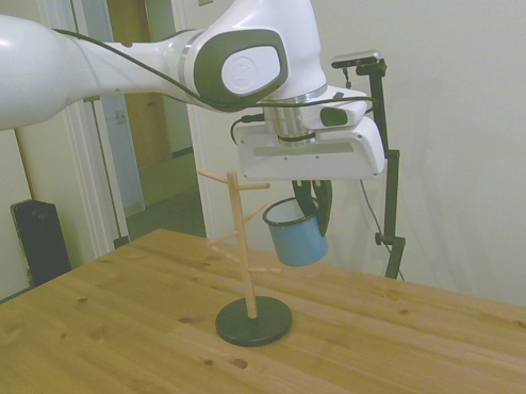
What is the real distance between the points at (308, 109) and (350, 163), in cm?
9.3
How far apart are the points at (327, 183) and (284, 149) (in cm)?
7.5
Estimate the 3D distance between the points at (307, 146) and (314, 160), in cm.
2.1
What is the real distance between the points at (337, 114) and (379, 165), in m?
0.086
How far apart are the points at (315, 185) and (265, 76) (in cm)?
19.2
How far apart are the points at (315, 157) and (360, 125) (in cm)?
7.6
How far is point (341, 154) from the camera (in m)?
0.533
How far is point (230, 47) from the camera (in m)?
0.436
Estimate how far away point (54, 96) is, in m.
0.400
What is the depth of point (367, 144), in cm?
50.4
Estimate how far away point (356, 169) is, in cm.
53.3
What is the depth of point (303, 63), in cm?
49.0
